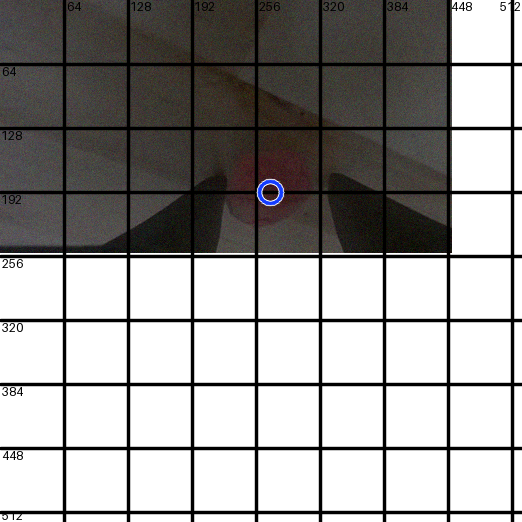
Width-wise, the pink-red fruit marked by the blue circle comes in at three centimetres.
